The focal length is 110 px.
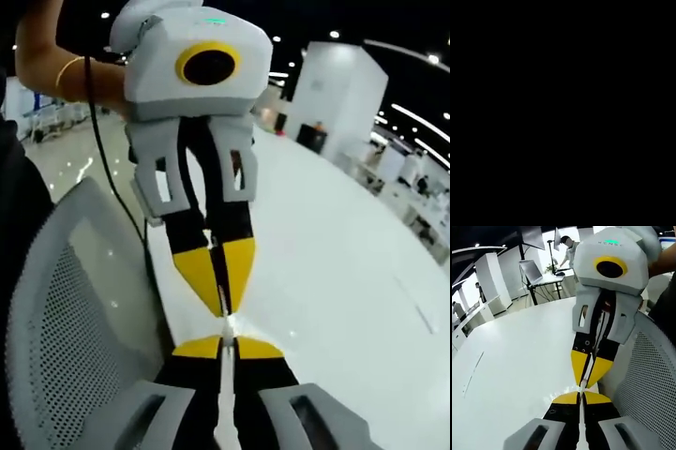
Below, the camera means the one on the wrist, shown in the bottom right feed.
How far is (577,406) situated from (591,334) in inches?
3.44

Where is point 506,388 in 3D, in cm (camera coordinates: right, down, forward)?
(-19.6, 16.3, 30.4)

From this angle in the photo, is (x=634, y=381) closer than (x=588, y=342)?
No

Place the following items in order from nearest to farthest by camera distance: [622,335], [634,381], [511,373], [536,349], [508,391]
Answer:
[622,335] → [634,381] → [508,391] → [511,373] → [536,349]

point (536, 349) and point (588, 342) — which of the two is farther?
point (536, 349)

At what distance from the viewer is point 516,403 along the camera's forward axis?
0.258m

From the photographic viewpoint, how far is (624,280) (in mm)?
77

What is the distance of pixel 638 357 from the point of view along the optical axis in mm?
189

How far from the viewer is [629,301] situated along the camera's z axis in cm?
10.4

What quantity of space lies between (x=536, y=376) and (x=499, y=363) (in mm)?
216

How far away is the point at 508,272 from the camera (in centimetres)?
374.7

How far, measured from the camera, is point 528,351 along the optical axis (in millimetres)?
420

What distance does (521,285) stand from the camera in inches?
165.83

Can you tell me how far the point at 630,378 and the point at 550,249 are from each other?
74.99 inches

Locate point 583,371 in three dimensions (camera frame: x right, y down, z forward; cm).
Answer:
(2.5, 4.5, 14.0)

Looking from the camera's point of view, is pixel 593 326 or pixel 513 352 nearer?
pixel 593 326

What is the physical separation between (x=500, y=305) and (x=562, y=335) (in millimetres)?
4227

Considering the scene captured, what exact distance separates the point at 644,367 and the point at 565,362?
0.228 meters

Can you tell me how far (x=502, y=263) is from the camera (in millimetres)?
3453

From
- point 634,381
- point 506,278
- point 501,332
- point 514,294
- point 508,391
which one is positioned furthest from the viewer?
point 514,294

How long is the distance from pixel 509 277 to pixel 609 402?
5294 millimetres

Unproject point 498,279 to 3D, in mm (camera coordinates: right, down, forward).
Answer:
(-2672, -2268, 3347)

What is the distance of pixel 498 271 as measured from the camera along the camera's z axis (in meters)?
3.239
